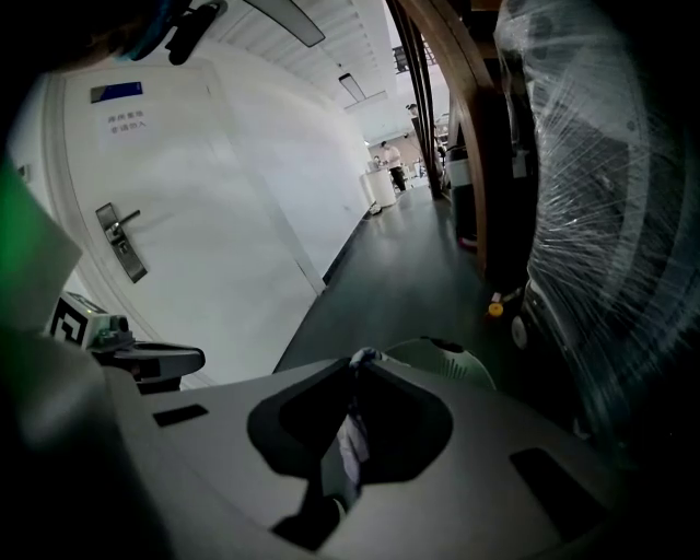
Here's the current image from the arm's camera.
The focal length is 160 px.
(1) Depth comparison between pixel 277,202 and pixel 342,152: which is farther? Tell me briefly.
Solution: Given pixel 277,202 and pixel 342,152, the farther one from the lens is pixel 342,152.
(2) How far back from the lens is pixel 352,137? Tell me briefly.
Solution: In camera coordinates, pixel 352,137 has a depth of 3.04 metres.
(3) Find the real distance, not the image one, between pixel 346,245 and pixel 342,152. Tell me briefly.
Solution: The distance of pixel 346,245 from pixel 342,152 is about 1.76 metres.
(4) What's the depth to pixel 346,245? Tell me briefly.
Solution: The camera is separated from pixel 346,245 by 1.93 metres.
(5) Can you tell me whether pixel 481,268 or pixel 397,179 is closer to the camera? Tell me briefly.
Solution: Comparing pixel 481,268 with pixel 397,179, the nearer to the camera is pixel 481,268.
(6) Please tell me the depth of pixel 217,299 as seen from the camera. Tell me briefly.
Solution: The range from the camera to pixel 217,299 is 0.64 metres.
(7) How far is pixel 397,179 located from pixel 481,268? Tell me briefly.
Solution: Between pixel 397,179 and pixel 481,268, the distance is 4.05 metres.
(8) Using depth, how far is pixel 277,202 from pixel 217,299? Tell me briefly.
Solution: The real-world distance between pixel 277,202 and pixel 217,299 is approximately 0.75 metres.
